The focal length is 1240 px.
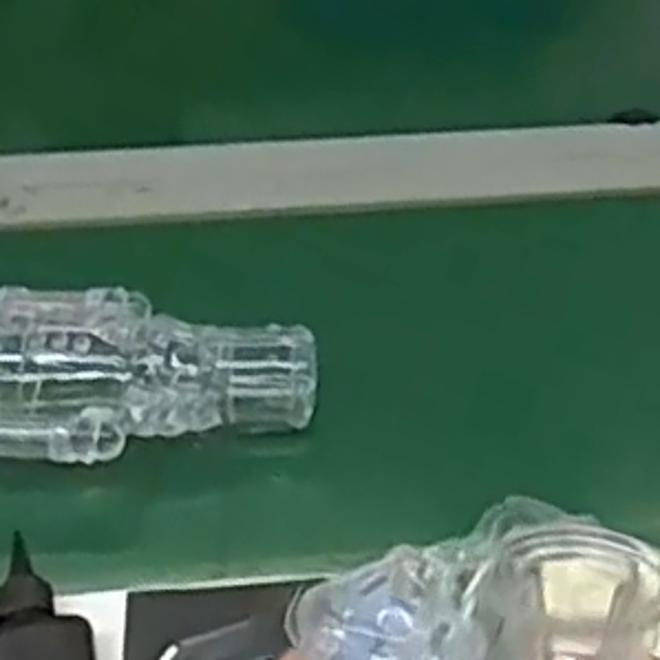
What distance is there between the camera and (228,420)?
25.70 inches

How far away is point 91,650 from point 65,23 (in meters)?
0.787

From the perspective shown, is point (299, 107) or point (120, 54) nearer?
point (120, 54)

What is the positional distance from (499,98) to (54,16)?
857 mm

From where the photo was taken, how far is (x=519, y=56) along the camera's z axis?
1824 mm

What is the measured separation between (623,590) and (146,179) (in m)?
0.505

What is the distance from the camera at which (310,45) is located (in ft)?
5.514

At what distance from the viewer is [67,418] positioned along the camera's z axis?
2.073 ft

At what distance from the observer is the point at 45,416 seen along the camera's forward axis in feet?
2.072

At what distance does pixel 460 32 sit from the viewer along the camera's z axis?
5.825 feet

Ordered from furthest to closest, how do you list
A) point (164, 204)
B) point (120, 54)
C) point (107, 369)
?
point (120, 54) > point (164, 204) > point (107, 369)

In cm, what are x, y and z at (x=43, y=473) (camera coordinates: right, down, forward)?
(-15.0, 7.5, 65.8)

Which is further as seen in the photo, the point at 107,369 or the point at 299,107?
the point at 299,107

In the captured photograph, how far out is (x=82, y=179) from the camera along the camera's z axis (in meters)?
0.834

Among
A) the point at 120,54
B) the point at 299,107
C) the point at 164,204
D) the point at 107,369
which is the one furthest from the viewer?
the point at 299,107

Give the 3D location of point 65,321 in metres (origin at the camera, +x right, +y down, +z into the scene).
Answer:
(-0.137, -0.005, 0.653)

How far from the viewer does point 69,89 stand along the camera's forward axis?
1237mm

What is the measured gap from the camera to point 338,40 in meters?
1.701

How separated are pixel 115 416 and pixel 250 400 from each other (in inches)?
2.73

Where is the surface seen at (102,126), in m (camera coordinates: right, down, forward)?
(-0.242, -0.217, 1.337)

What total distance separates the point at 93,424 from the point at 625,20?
53.91 inches

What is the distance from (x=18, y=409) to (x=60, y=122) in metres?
0.680
